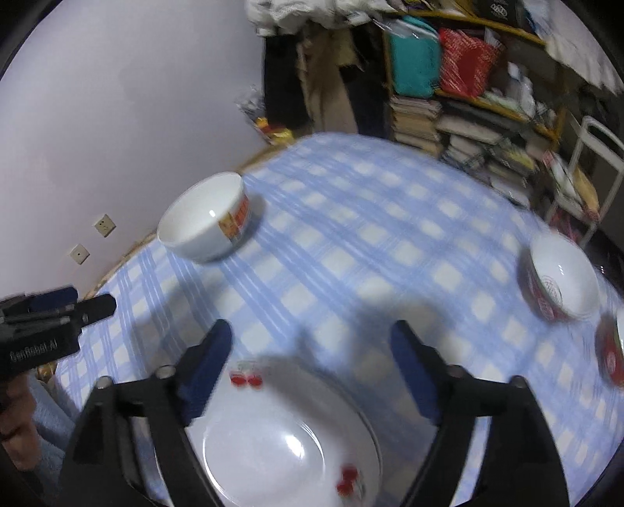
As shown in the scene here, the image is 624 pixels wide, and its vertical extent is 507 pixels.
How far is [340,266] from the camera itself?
0.249 meters

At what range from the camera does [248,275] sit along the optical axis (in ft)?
0.862

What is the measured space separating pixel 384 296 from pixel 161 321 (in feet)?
0.850

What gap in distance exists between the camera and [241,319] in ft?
0.767

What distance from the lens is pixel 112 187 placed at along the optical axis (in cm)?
75.9

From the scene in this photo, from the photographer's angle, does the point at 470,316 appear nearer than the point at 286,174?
Yes

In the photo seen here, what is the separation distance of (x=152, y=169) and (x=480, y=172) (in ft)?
4.626

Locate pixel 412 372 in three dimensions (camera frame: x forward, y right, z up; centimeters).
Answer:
(7.9, 3.9, -4.4)

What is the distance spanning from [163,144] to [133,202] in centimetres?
30.1

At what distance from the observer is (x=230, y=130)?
3.304 feet

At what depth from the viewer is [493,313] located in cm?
18.4

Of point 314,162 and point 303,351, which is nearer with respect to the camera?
point 303,351

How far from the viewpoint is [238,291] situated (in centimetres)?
25.3

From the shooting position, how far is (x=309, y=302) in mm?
232

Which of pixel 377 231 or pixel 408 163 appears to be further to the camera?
pixel 408 163

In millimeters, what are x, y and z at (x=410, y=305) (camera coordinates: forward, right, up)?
(206, 91, -44)

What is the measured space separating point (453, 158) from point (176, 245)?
99.0cm
